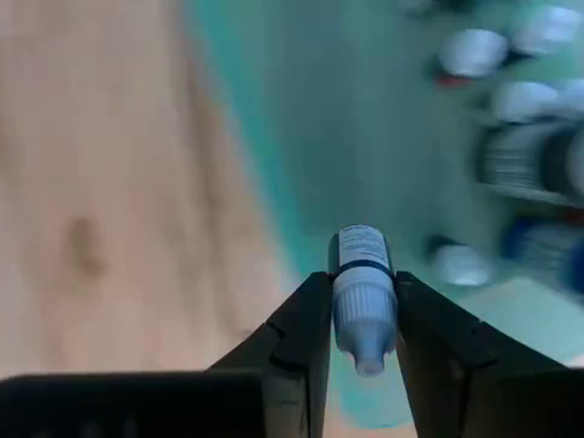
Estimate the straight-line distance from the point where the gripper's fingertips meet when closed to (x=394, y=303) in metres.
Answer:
0.02

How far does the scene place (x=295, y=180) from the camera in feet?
0.69

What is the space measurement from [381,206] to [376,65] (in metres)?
0.07

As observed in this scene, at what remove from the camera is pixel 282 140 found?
20.9 centimetres

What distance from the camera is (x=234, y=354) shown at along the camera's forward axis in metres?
0.07

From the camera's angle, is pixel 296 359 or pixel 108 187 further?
pixel 108 187

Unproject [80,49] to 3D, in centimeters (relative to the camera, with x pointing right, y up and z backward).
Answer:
(-10.5, 8.5, -20.6)

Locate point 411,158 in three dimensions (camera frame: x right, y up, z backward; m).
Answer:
(0.065, 0.032, -0.208)

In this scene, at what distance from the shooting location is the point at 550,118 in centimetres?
17.3

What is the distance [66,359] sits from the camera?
0.23m

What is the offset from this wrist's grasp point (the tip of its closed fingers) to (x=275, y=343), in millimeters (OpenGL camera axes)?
(-23, -2, 41)

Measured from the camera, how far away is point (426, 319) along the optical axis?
7.4 cm

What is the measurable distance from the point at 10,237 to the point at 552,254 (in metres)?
0.27

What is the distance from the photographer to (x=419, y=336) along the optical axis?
3.03 inches

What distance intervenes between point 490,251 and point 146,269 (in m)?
0.19

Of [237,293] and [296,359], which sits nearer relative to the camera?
[296,359]

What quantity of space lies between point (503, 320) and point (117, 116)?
239 millimetres

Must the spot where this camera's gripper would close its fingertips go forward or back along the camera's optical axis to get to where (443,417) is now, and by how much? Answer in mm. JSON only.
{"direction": "back", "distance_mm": 41}

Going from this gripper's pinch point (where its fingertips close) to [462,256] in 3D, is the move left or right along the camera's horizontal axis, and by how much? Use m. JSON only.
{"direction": "right", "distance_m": 0.070}

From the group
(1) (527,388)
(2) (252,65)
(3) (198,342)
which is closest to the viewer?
(1) (527,388)

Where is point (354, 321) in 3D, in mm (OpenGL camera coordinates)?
(14, -23, -88)

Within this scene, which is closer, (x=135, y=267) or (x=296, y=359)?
(x=296, y=359)

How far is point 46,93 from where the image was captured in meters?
0.21

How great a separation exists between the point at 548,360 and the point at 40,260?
0.782 feet

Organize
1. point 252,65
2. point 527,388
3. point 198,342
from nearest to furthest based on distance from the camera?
1. point 527,388
2. point 252,65
3. point 198,342

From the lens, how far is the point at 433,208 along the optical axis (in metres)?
0.21

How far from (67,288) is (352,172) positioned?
0.544 ft
